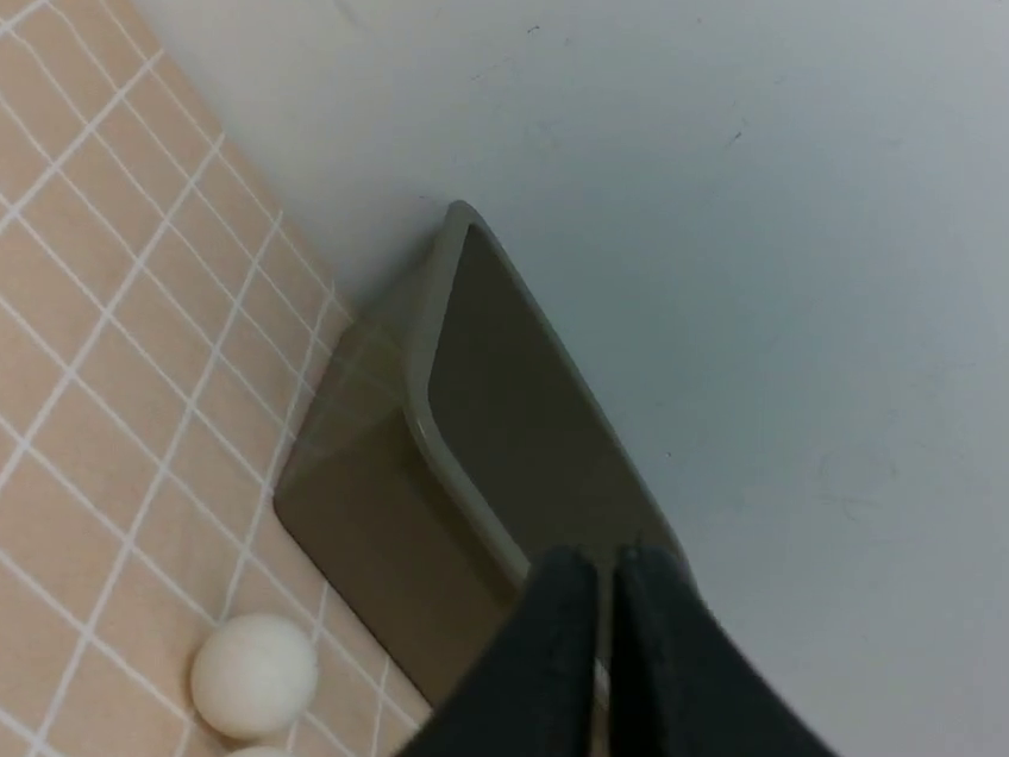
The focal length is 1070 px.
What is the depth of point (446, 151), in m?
0.575
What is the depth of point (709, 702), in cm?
8.3
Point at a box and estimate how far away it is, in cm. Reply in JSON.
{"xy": [380, 474], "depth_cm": 42.2}
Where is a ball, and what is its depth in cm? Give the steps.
Position in the image: (252, 675)
Opposite edges: (212, 634), (296, 718)
Size in pixels = sqrt((296 - 212)^2 + (718 - 634)^2) = 119 px
True size ≈ 3.9 cm
Distance = focal length * true size / size in pixels = 1070 * 3.9 / 119 = 35.1 cm
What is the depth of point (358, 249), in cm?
60.2
